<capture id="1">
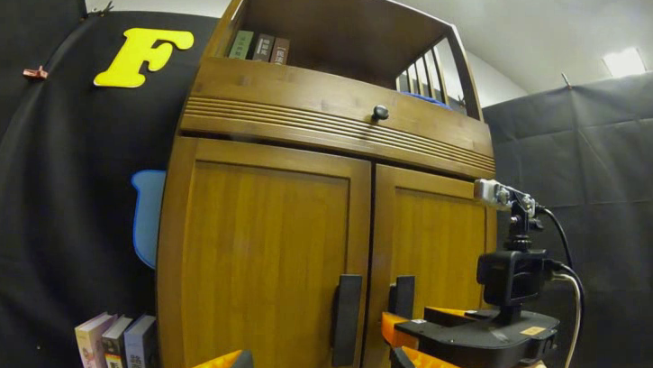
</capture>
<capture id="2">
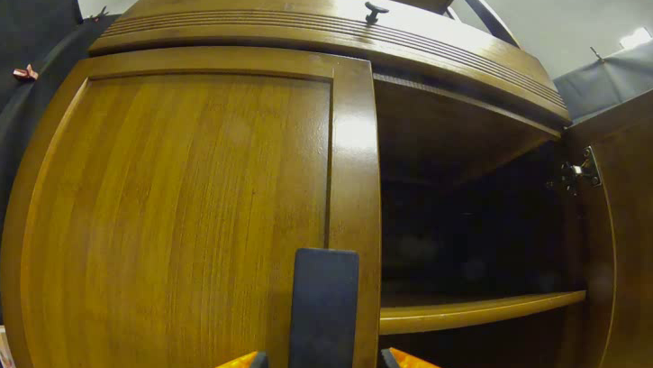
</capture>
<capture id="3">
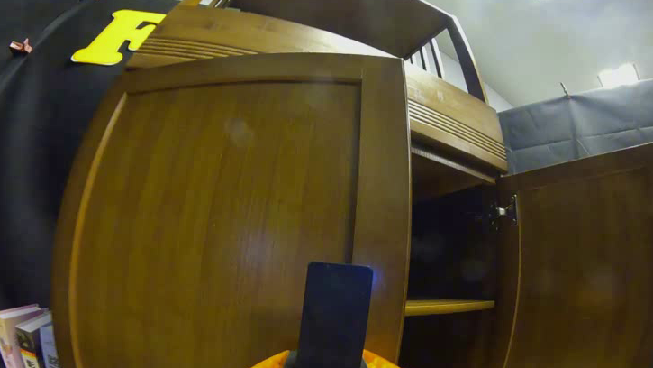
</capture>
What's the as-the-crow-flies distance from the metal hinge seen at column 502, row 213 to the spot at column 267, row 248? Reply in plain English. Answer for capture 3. Around 39.2 centimeters.
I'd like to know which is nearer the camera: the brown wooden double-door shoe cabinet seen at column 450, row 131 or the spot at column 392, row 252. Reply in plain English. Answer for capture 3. It's the spot at column 392, row 252.
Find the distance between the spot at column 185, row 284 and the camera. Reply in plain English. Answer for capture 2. It's roughly 14.0 centimeters from the lens.
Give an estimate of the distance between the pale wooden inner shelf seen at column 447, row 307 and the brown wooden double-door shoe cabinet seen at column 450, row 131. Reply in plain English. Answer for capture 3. Looks like 28.2 centimeters.
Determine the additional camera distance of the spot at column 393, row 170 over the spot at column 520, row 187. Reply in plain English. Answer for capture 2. 14.2 centimeters behind.
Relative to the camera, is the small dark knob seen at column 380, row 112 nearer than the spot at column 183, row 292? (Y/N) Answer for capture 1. N
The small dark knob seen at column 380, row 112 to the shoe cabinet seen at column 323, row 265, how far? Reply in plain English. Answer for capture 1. Roughly 28.0 centimeters.
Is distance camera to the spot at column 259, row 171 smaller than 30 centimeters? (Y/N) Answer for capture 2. Y
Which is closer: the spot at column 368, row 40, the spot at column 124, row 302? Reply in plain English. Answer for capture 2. The nearer one is the spot at column 124, row 302.
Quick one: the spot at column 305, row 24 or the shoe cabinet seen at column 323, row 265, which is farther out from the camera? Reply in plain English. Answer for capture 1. The farther one is the spot at column 305, row 24.
